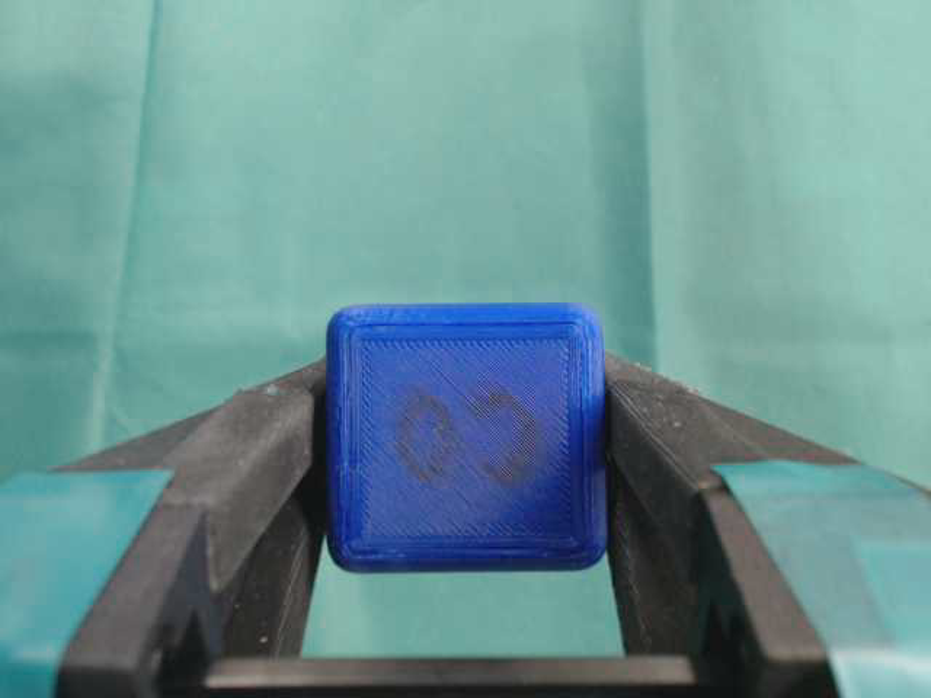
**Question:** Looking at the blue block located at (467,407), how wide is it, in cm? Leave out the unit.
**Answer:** 4.1

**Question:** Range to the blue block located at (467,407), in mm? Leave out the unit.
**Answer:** 141

